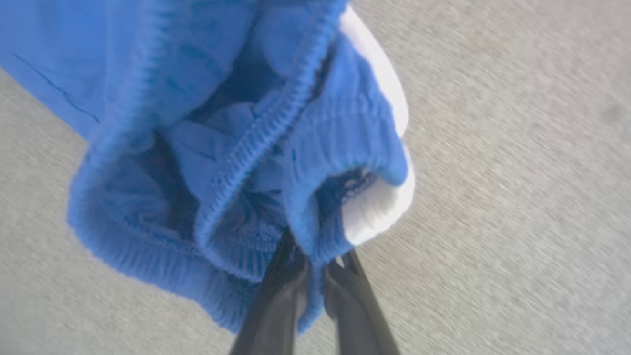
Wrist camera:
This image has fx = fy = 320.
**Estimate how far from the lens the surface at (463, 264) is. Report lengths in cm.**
15.3 centimetres

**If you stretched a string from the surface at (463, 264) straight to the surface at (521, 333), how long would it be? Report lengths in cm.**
4.3 centimetres

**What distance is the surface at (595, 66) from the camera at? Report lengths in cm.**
16.1 centimetres

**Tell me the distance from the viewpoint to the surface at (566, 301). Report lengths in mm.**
149 millimetres

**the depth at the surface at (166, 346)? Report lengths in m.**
0.162 metres

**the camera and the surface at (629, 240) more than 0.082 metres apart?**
Yes

